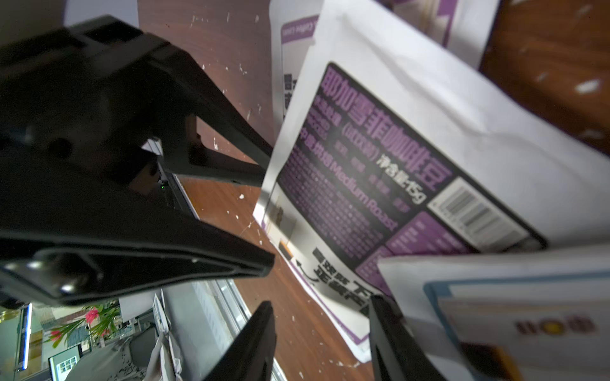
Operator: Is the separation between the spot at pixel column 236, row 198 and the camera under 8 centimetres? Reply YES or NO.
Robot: NO.
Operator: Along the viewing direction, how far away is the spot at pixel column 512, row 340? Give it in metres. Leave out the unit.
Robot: 0.065
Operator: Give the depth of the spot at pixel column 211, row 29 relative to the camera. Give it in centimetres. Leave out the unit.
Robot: 20.6
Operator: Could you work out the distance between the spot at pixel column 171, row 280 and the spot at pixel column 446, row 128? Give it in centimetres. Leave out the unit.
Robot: 11.8
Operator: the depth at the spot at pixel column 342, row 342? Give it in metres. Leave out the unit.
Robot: 0.122
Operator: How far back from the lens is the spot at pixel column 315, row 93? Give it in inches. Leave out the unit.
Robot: 3.4
